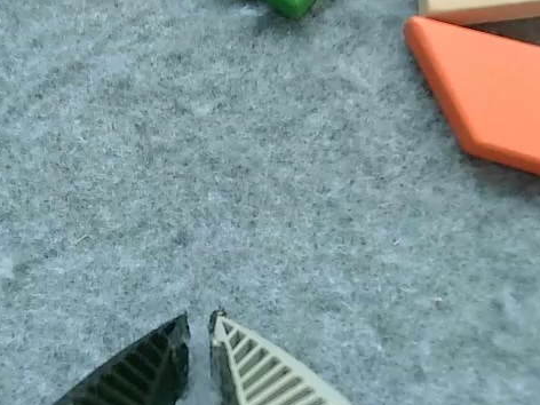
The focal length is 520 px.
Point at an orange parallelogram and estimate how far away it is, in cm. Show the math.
Location: (506, 94)
Edge pixels: (477, 156), (510, 39)
Span in pixels = sqrt((510 - 477)**2 + (156 - 39)**2) = 122 px
Actual span ~ 2.6 cm
Depth = focal length * actual span / span in pixels = 520 * 2.6 / 122 = 11.1 cm
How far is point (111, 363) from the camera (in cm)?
10.8
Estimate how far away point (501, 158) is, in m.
0.116
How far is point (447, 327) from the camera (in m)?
0.121
